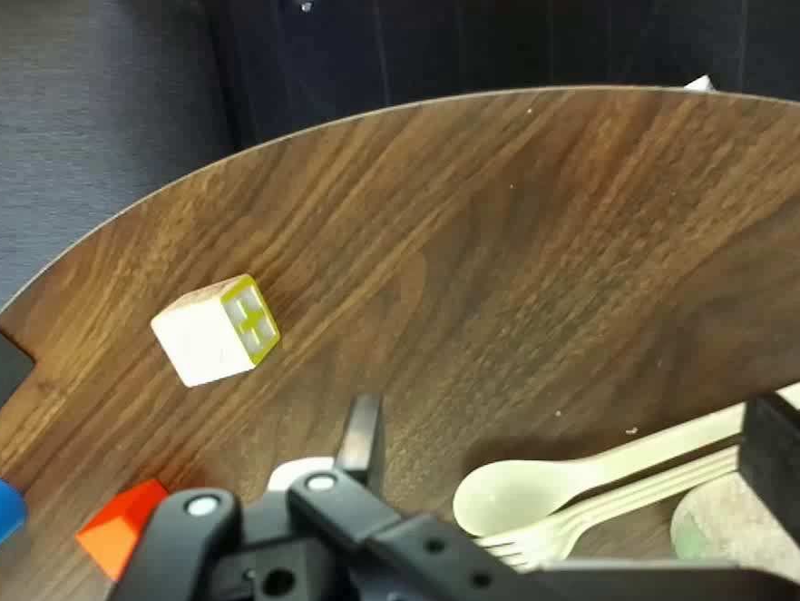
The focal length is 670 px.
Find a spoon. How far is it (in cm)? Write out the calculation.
Position in the image: (512, 491)
Opposite edges: (453, 508), (711, 443)
Apparent size = √((711 - 453)² + (508 - 443)²) = 266 px
Physical size ≈ 10.8 cm
Depth = focal length × physical size / apparent size = 670 × 10.8 / 266 = 27.2 cm
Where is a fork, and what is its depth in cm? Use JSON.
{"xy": [540, 543], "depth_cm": 27.6}
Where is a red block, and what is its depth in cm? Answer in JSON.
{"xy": [108, 536], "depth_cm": 29.7}
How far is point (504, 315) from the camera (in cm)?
25.8
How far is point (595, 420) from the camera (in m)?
0.270
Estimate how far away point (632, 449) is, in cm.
26.7
